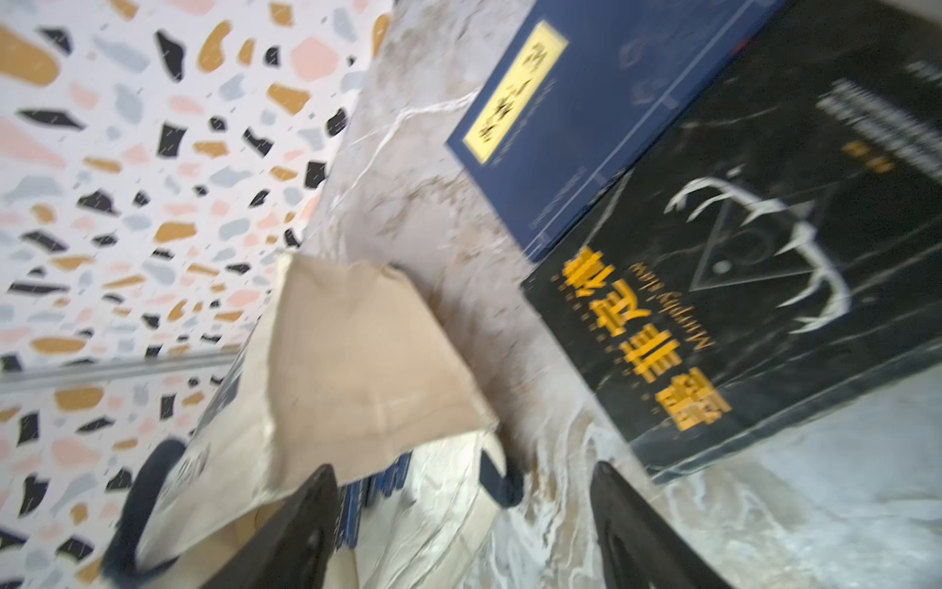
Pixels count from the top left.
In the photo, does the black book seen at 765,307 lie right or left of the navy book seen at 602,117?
Right.

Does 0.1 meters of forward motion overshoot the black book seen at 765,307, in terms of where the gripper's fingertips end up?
Yes.

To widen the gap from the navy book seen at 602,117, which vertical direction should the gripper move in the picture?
Down.

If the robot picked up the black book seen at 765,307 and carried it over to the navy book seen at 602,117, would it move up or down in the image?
Up.

